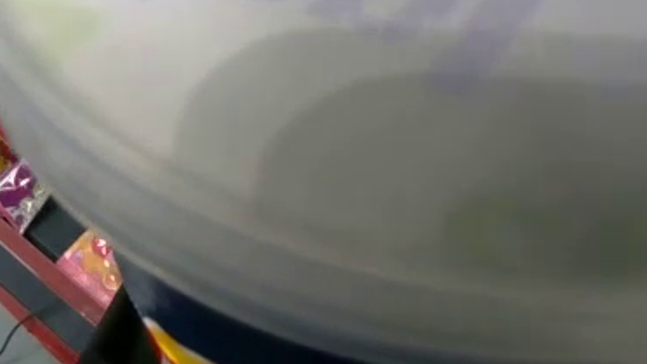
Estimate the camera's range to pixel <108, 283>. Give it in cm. approx. 68.9 cm
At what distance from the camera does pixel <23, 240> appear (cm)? approx. 73.2 cm
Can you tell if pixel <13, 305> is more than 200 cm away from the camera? nope
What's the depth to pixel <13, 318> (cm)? approx. 113.0 cm
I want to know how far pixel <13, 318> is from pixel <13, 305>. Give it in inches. approx. 2.0 in
